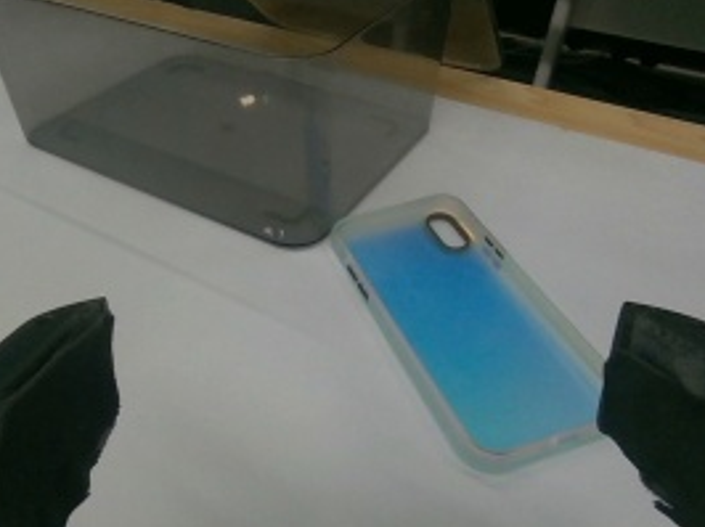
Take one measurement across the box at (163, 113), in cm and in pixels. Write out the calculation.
True size ≈ 25.1 cm
Opposite edges: (17, 113), (430, 113)
Size in the image = 430 - 17 = 413 px
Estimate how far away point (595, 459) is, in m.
0.21
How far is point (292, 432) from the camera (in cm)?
21.7
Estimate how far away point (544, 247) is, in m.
0.29
